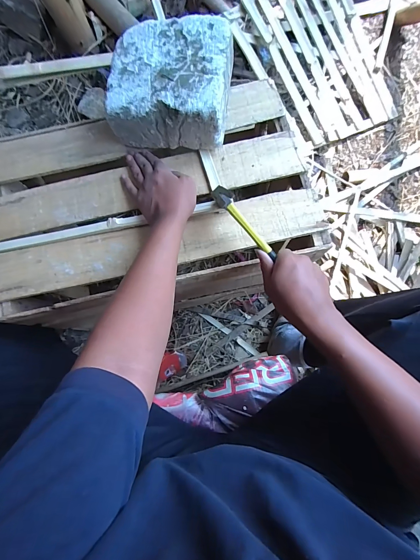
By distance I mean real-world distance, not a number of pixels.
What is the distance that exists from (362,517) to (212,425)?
1.046 feet

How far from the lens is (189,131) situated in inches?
18.69

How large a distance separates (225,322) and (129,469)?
0.57 m

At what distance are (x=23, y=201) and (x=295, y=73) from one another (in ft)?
2.80

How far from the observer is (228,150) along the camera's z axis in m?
0.53

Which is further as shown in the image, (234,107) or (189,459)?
(234,107)

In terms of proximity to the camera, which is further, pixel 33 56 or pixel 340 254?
pixel 33 56

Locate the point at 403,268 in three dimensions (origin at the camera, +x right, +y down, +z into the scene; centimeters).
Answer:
(53.9, -3.1, 78.5)

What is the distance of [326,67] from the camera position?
0.87 meters

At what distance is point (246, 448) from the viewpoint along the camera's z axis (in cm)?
35.8

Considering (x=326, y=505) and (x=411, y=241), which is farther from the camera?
(x=411, y=241)

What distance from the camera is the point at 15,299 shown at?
0.49 metres

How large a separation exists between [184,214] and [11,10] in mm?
978

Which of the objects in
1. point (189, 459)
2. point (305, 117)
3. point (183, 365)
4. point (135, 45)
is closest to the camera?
point (189, 459)

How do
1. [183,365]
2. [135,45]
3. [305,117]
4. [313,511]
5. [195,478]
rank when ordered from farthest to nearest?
[305,117] → [183,365] → [135,45] → [195,478] → [313,511]

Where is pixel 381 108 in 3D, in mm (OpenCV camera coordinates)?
(534, -534, 876)

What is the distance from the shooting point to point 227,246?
48.7 centimetres

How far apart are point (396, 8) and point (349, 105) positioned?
395mm

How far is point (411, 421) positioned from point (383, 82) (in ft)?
3.30

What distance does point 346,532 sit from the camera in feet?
0.75

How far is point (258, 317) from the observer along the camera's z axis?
2.637ft

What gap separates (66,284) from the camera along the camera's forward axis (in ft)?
1.57

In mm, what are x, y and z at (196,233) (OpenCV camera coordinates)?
(-23, -82, 497)
